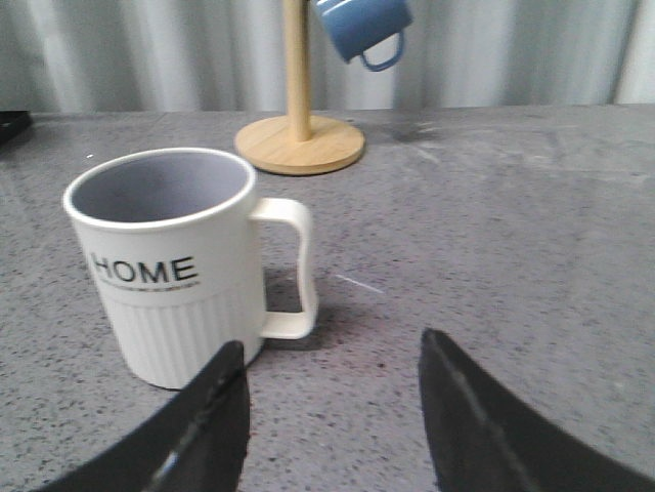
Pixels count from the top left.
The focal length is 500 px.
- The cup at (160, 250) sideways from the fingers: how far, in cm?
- About 6.7 cm left.
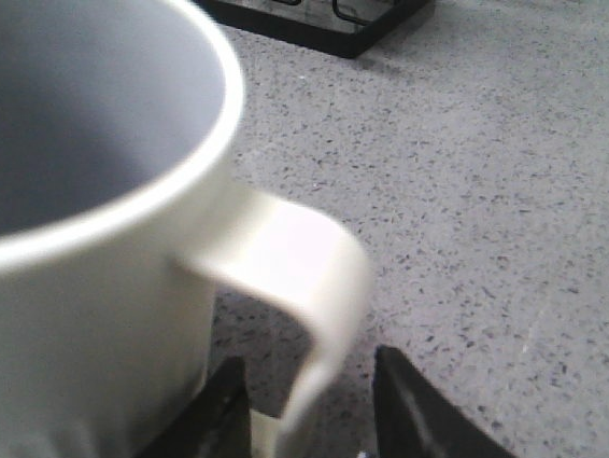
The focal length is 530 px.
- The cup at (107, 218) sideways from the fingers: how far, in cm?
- About 2.3 cm left.
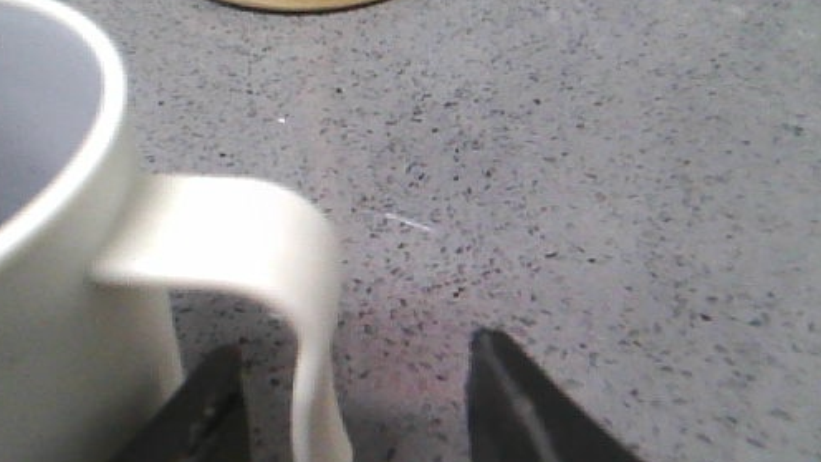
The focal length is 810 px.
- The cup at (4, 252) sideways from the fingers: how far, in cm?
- About 3.5 cm left.
